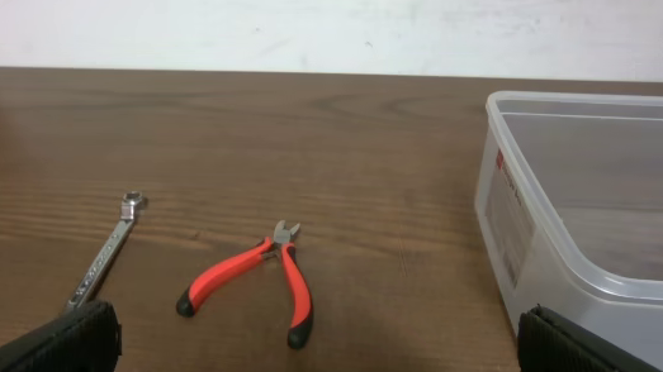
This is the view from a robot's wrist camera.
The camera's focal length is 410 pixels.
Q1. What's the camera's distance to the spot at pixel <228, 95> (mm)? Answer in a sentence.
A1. The camera is separated from the spot at pixel <228, 95> by 523 mm.

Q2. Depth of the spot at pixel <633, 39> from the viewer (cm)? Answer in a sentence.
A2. In this image, the depth of the spot at pixel <633, 39> is roughly 52.3 cm.

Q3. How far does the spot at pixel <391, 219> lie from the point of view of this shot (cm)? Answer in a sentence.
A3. In this image, the depth of the spot at pixel <391, 219> is roughly 34.3 cm.

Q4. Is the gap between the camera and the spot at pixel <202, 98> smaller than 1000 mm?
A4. yes

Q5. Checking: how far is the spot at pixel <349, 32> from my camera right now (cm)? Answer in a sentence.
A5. From the viewpoint of this photo, the spot at pixel <349, 32> is 53.7 cm away.

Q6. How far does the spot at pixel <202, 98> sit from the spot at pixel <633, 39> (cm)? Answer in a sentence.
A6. The straight-line distance between the spot at pixel <633, 39> and the spot at pixel <202, 98> is 55.0 cm.

